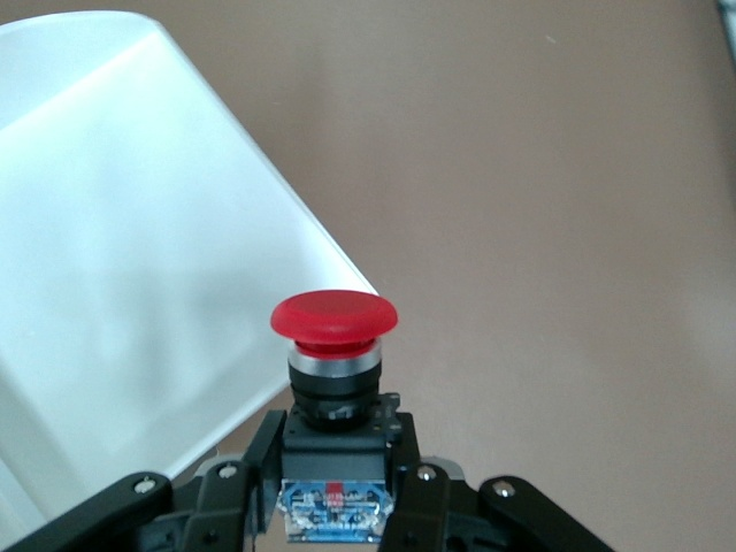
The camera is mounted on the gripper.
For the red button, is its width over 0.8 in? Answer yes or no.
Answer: Yes
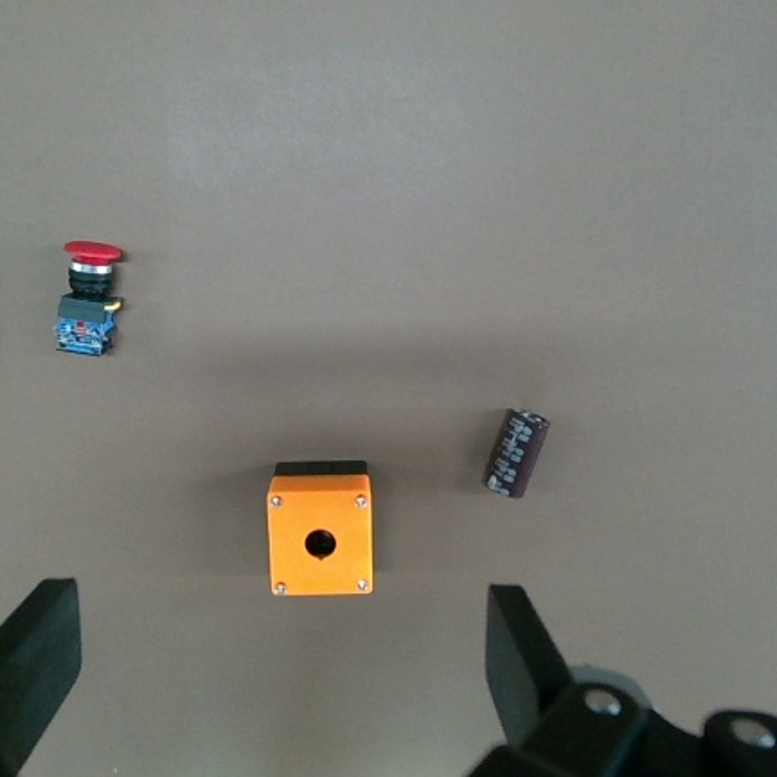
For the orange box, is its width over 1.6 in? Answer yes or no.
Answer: Yes
